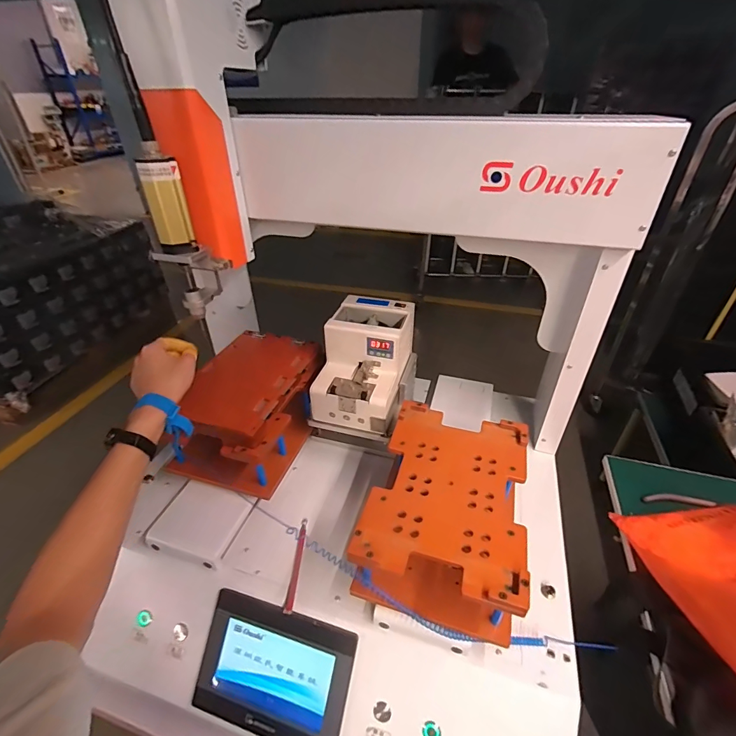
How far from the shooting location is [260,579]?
544 mm

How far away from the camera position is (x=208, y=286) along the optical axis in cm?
64.3

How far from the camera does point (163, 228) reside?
20.24 inches

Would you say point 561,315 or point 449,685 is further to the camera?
point 561,315

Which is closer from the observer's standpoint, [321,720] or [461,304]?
[321,720]

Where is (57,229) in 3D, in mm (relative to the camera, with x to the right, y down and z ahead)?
(-1634, -729, 2048)

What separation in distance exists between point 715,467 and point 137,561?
110.8 cm

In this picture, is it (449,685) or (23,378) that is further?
(23,378)

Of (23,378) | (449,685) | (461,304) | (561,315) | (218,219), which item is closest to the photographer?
(449,685)

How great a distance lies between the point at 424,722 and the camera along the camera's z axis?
0.460 metres

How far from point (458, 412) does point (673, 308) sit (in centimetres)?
127.9

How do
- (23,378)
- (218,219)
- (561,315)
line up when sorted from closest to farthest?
(218,219) < (561,315) < (23,378)

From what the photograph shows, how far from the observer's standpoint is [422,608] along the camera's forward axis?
0.461m

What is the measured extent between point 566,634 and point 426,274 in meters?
2.238

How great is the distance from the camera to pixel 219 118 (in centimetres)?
51.8

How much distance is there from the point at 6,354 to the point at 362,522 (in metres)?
1.890

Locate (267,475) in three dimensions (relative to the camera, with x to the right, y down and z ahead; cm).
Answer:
(-15.8, 16.9, 61.3)

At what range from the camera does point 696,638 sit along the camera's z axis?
432 mm

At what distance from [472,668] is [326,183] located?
0.668m

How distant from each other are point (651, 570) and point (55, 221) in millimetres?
2762

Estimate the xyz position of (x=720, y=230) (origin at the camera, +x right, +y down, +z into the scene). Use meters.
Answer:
(1.216, -0.476, 1.343)

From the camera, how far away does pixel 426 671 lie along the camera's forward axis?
18.45 inches

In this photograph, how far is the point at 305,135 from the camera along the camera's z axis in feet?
1.802
